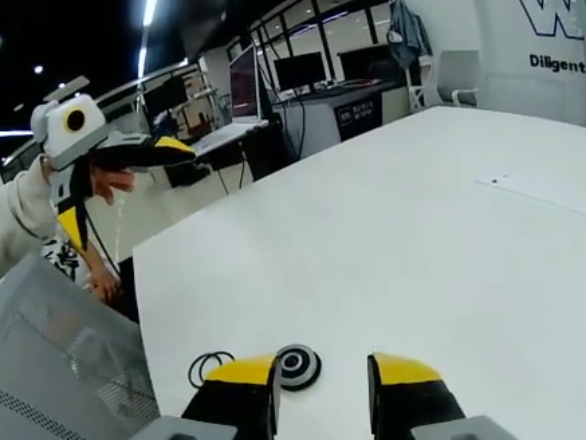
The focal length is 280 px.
- Quick one: depth of the surface at (x=346, y=73)? Answer in a sentence.
- That's 329.7 cm.
- I'd like the distance from the camera to the surface at (x=157, y=114). Answer in a sentence.
- I'd estimate 338.4 cm.
- Identify the one closer to the camera: the surface at (x=124, y=154) or the surface at (x=260, y=95). Tell me briefly.
- Should be the surface at (x=124, y=154).
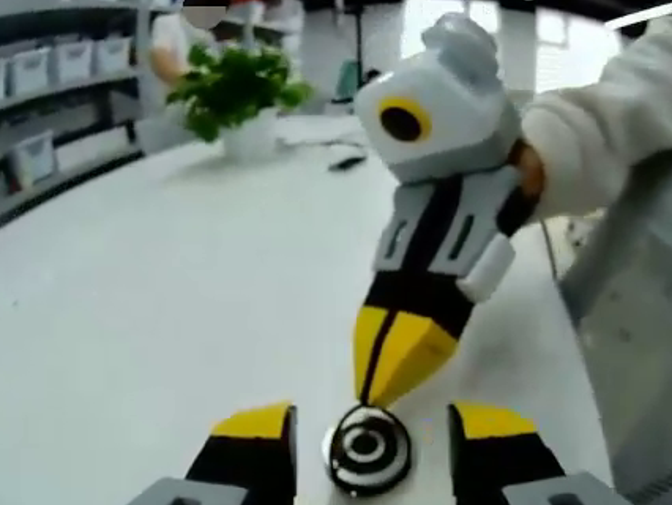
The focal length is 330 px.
- Quick one: depth of the surface at (x=360, y=62)? Answer in a sentence.
- That's 188.9 cm.
- I'd like the distance from the camera to the surface at (x=431, y=370). Answer in a sentence.
- I'd estimate 14.2 cm.
- Identify the one closer to the camera: the wheel at pixel (x=371, y=452) or the surface at (x=333, y=377). Tell me briefly.
- Should be the wheel at pixel (x=371, y=452).
